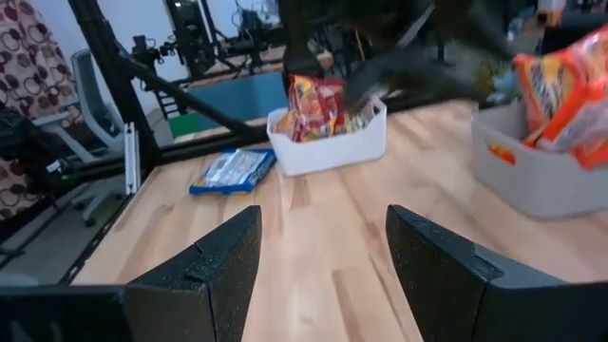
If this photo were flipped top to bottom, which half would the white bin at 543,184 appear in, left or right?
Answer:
right
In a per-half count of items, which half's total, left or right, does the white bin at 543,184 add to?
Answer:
right
